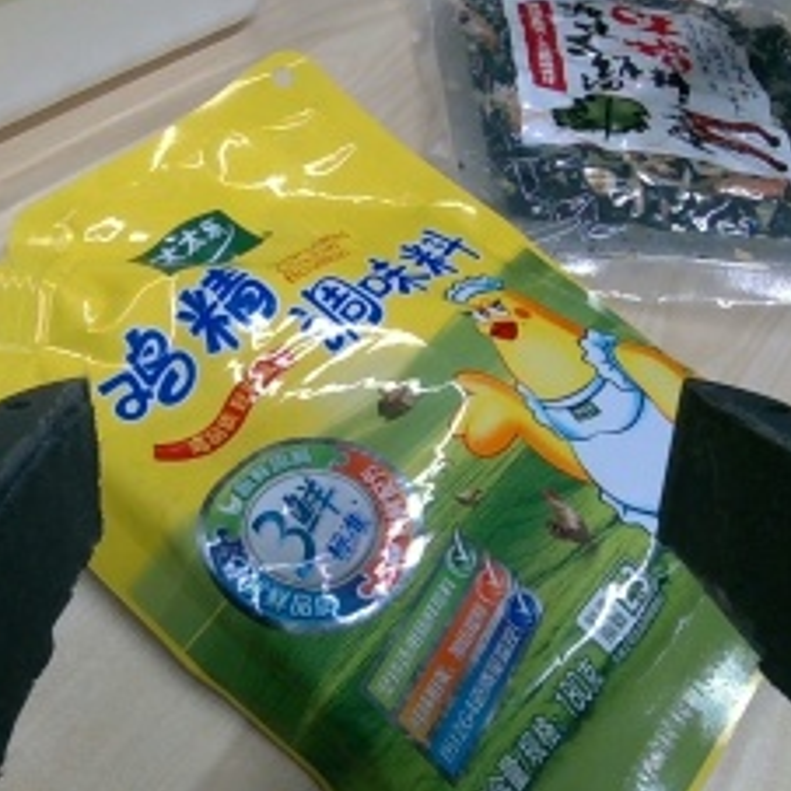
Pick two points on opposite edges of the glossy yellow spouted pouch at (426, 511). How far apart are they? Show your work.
True size ≈ 20.0 cm
Opposite edges: (54, 196), (712, 752)
Apparent size = √((712 − 54)² + (752 − 196)²) = 861 px
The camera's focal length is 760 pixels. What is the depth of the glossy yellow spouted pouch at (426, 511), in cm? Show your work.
Depth = focal length × true size / apparent size = 760 × 20.0 / 861 = 17.7 cm
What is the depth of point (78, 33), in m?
0.242
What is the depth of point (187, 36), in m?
0.286
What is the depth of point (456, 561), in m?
0.141
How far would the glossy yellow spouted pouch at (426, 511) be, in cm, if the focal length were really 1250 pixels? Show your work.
Depth = focal length × true size / apparent size = 1250 × 20.0 / 861 = 29.0 cm
